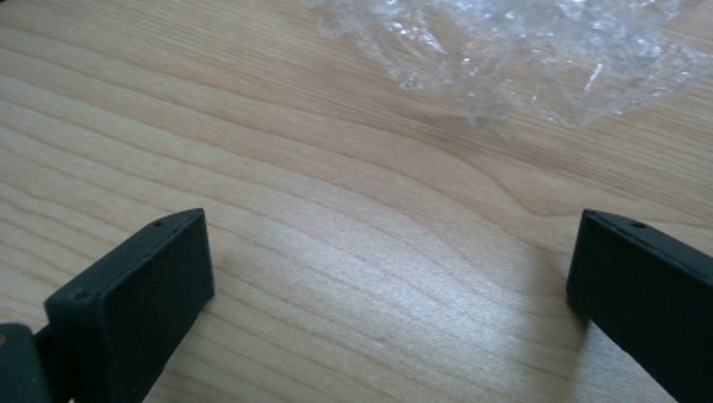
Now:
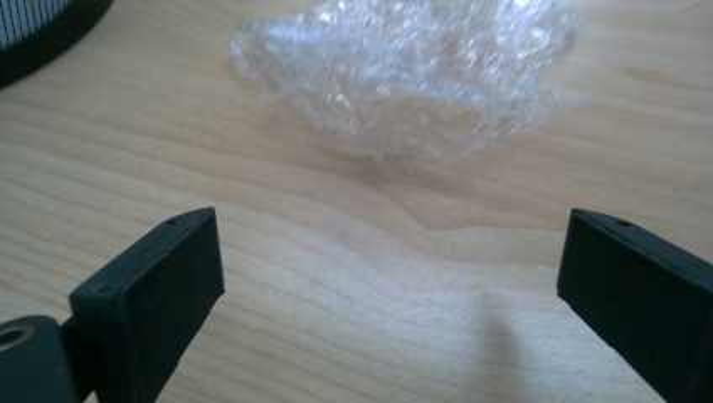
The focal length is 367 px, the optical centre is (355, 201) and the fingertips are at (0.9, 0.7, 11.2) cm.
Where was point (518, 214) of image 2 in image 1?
[646, 202]
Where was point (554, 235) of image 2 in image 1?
[696, 233]
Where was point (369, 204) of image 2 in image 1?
[454, 178]
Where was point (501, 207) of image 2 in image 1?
[623, 193]
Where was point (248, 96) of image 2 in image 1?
[296, 33]
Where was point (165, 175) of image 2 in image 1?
[191, 125]
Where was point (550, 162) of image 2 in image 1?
[682, 139]
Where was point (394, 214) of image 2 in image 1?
[486, 192]
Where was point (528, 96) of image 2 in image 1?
[652, 55]
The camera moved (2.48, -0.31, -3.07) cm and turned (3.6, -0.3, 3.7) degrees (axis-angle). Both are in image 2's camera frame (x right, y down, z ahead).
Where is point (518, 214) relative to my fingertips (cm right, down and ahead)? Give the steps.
Same point in image 1: (646, 202)
Lens distortion: small
Corrected for the turn = (646, 202) rotated by (-3.6, 0.3, -3.7) degrees = (650, 206)
Disparity in x = 650 - 518 = 132 px
Pixels from centre = 650 - 355 = 295 px
Depth = (focal length * move right - pixels from centre * move ahead) / disparity = (367 * 2.48 - 295 * (-3.07)) / 132 = (910.16 - (-905.65)) / 132 = 1815.81 / 132 = 13.8 cm
Right of the camera = (x - centre x) * depth / focal length = (518 - 355) * 13.8 / 367 = 6.1 cm
Down from the camera = (y - centre y) * depth / focal length = (214 - 201) * 13.8 / 367 = 0.5 cm
Offset = (right, down, depth) - fingertips = (6.1, 0.5, 13.8) - (0.9, 0.7, 11.2) = (5.2, -0.2, 2.6) cm
Between the fingers? no
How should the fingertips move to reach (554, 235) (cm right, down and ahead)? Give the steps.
Same point in image 1: (696, 233)
Lens distortion: small
Corrected for the turn = (696, 233) rotated by (-3.6, 0.3, -3.7) degrees = (704, 234)
Disparity in x = 704 - 554 = 150 px
Pixels from centre = 704 - 355 = 349 px
Depth = (focal length * move right - pixels from centre * move ahead) / disparity = (367 * 2.48 - 349 * (-3.07)) / 150 = (910.16 - (-1071.43)) / 150 = 1981.59 / 150 = 13.2 cm
Right of the camera = (x - centre x) * depth / focal length = (554 - 355) * 13.2 / 367 = 7.2 cm
Down from the camera = (y - centre y) * depth / focal length = (235 - 201) * 13.2 / 367 = 1.2 cm
Offset = (right, down, depth) - fingertips = (7.2, 1.2, 13.2) - (0.9, 0.7, 11.2) = (6.3, 0.5, 2.0) cm
Between the fingers? no
